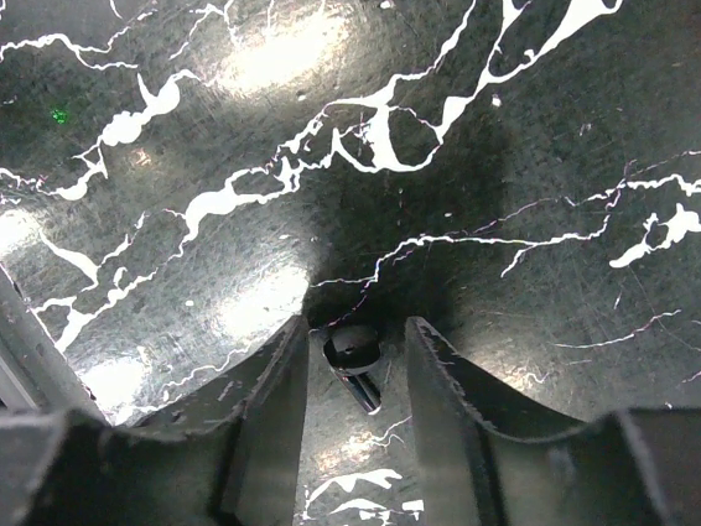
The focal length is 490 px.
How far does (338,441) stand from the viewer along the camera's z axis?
0.543ft

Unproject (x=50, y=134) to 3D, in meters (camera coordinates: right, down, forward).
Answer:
(-0.091, -0.039, 0.148)

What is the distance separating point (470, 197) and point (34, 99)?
133 mm

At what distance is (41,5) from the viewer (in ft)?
0.453

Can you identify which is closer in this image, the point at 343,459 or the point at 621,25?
the point at 621,25

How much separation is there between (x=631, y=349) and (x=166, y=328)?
0.148 m

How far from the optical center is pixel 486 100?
132mm

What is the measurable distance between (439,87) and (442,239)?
0.043 metres

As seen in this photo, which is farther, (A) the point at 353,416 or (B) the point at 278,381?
(A) the point at 353,416

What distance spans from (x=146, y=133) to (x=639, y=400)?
173 mm

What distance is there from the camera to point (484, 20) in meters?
0.127

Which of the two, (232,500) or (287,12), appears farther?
(287,12)

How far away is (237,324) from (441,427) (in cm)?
9.3

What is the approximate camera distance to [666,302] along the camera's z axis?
0.142m

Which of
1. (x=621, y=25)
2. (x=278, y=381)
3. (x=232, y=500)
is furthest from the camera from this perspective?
(x=621, y=25)

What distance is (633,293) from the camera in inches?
5.60

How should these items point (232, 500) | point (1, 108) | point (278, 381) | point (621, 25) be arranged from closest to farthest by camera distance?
point (232, 500) → point (278, 381) → point (621, 25) → point (1, 108)

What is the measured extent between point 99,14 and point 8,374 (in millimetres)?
131

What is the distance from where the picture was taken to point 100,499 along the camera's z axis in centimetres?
3.9

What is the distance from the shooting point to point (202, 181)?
147mm

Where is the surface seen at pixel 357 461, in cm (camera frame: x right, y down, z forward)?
(0.2, 6.8, 16.7)

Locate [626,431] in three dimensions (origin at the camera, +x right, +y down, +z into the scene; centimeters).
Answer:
(1.9, 1.1, 3.2)

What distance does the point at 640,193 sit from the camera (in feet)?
0.441
